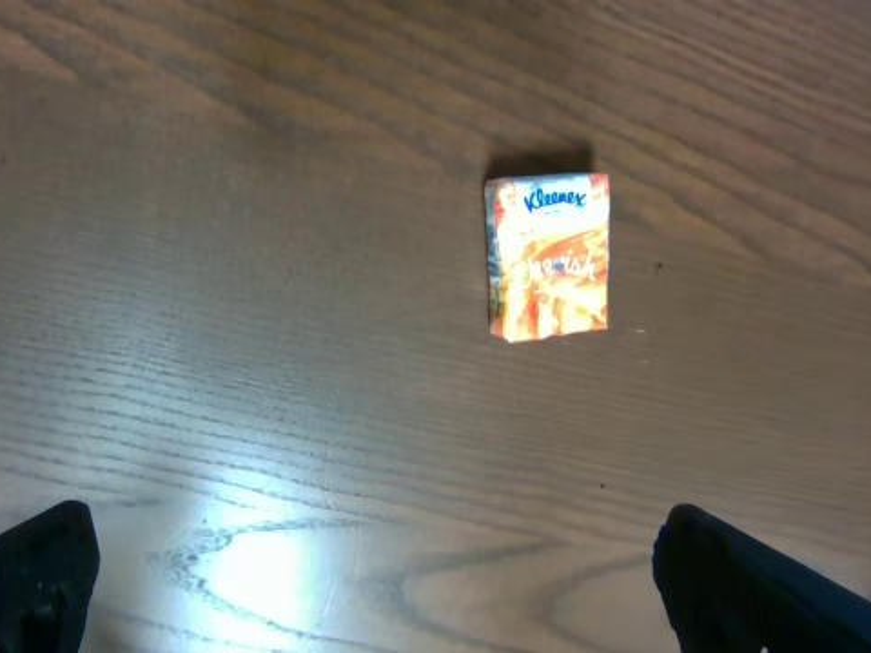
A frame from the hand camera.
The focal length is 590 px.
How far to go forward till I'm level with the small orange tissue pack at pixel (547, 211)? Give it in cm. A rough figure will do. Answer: 19 centimeters.
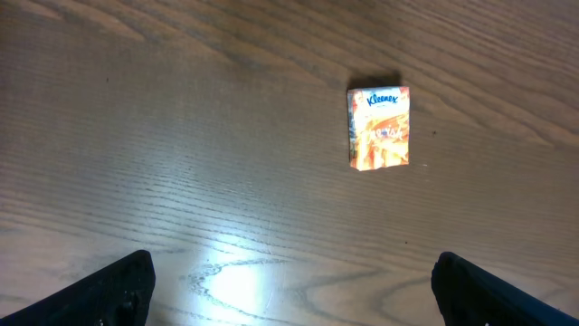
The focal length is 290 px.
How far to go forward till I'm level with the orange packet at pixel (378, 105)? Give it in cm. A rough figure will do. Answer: 19 centimeters.
